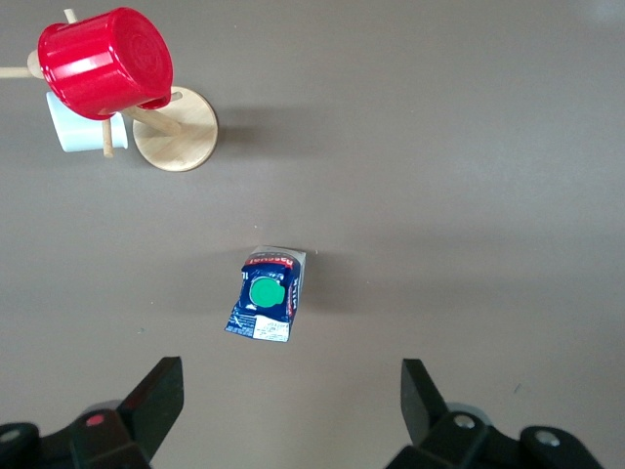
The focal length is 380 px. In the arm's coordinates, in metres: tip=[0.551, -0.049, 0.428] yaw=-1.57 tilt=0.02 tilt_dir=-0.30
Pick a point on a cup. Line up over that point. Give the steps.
Cup: pixel (79, 132)
Where the gripper would land: (308, 258)
Offset right in the picture ≈ -0.241 m
Offset up in the picture ≈ 0.165 m
Picture right, in the arm's axes = (cos(yaw), sin(yaw)) = (cos(-1.57), sin(-1.57)) = (0.001, -1.000)
Picture up, in the arm's axes = (-sin(yaw), cos(yaw)) = (1.000, 0.001)
Move = offset right × picture right + offset up × picture up = -0.241 × (0.001, -1.000) + 0.165 × (1.000, 0.001) = (0.165, 0.241) m
Goal = tip + move = (0.551, -0.049) + (0.165, 0.241) = (0.716, 0.192) m
Distance to move = √(0.165² + 0.241²) = 0.292 m
Lined up before moving (within 0.02 m)? 0.292 ≥ 0.02, so no
